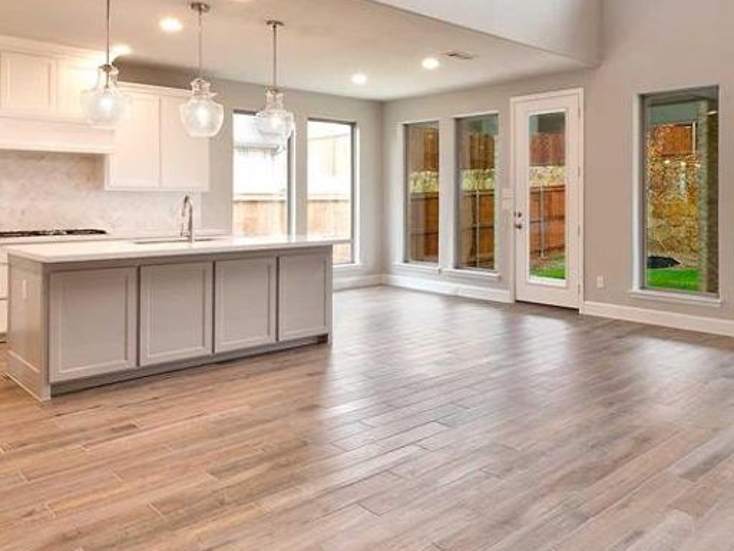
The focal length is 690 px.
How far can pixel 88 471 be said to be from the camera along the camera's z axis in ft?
10.6

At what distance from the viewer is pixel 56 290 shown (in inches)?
175

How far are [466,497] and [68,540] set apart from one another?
1.43 m

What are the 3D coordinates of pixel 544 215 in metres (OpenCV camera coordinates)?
(2.07, -0.69, 7.71)

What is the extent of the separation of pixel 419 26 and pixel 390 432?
3517 millimetres

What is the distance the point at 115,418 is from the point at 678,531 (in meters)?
3.00

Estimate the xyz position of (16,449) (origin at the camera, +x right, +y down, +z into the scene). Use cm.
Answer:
(-165, 84, 357)

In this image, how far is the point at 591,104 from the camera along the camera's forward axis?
6.97 meters

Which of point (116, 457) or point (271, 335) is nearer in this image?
point (116, 457)

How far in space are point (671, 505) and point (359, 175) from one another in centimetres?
765

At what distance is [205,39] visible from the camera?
635 cm

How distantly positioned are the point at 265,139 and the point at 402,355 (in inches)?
76.5

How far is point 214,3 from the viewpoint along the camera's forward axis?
205 inches

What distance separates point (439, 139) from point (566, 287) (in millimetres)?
2891

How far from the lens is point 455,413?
3.79 metres

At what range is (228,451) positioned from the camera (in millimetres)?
3372

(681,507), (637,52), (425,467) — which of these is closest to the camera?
(681,507)

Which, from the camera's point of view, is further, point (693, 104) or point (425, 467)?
point (693, 104)

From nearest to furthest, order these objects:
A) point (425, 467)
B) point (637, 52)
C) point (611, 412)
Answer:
1. point (425, 467)
2. point (611, 412)
3. point (637, 52)

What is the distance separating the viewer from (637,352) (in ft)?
17.1

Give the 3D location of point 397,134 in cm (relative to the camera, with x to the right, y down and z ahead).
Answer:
(48, -198, 972)

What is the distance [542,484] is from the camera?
2.77m
